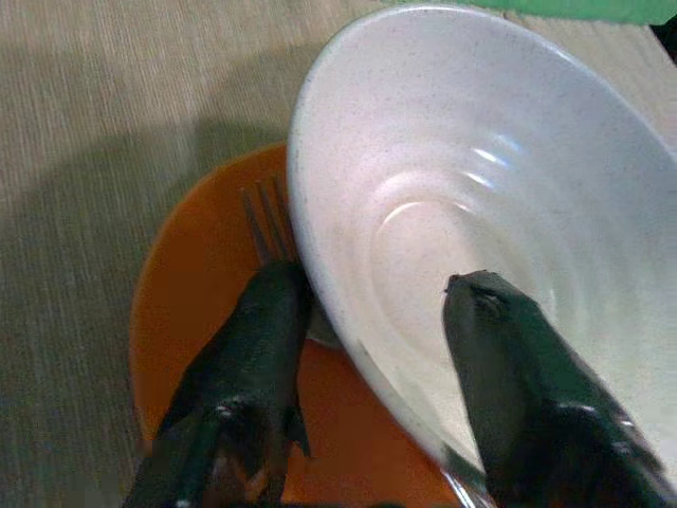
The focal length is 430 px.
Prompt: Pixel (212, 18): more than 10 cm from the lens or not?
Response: Yep.

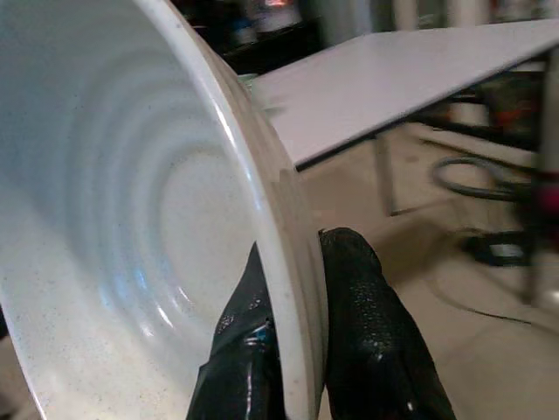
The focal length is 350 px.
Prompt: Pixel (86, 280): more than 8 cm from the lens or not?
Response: Yep.

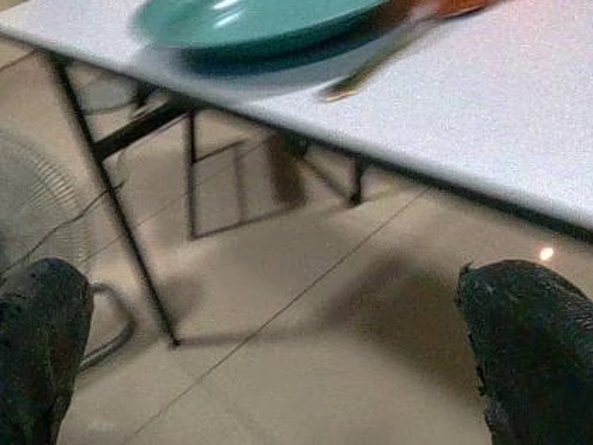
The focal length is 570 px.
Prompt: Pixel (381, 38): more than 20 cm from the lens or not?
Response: Yep.

